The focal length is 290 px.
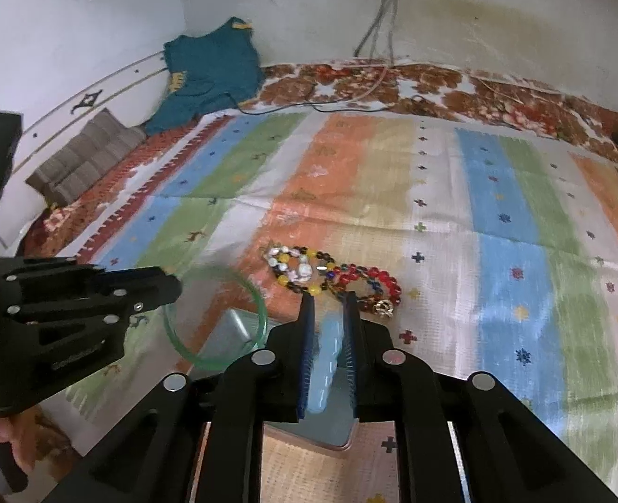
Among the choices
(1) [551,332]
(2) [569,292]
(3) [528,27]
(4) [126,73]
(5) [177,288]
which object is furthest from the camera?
(4) [126,73]

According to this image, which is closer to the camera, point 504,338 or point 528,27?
point 504,338

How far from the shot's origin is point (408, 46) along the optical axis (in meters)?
0.761

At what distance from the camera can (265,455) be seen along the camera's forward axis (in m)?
0.207

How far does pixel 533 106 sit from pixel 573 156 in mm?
234

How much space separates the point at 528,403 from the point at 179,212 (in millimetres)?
568

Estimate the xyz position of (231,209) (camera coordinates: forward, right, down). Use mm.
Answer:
(453, -126, -67)

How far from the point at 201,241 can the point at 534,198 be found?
1.847 feet

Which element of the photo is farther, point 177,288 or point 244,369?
point 177,288

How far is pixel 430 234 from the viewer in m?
0.366

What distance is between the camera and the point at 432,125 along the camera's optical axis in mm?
593

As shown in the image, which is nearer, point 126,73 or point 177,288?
point 177,288

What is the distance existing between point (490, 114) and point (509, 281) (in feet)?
1.946

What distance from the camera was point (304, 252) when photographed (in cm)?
37.9

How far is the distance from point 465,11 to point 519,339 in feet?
3.182

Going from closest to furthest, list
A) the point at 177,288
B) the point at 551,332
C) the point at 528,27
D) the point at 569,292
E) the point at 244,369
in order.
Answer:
the point at 244,369
the point at 177,288
the point at 551,332
the point at 569,292
the point at 528,27

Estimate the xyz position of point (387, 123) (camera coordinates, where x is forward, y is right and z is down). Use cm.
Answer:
(61.1, 18.0, -30.0)

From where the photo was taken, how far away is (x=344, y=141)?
1.862 feet

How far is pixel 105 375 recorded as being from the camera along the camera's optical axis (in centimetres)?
26.4

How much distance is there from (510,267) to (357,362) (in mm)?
337

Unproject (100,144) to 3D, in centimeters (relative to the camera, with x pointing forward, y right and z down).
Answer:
(66.0, -64.3, -30.8)

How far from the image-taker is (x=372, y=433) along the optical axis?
21.2 centimetres

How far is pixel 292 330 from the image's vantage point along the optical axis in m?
0.088
